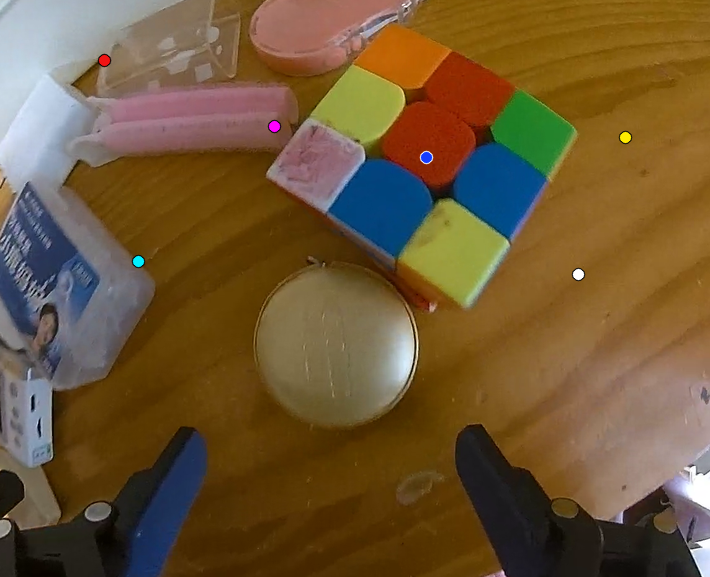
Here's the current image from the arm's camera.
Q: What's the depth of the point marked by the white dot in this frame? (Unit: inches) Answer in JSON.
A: {"estimate_in": 5.0}
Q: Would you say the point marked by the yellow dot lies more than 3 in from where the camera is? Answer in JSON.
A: {"estimate": true}
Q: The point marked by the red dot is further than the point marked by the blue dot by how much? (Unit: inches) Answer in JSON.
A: {"estimate_in": 1.9}
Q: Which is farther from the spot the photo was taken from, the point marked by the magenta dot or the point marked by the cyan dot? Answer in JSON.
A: {"estimate": "point marked by the cyan dot"}
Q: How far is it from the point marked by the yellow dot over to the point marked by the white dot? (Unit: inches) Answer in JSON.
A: {"estimate_in": 2.8}
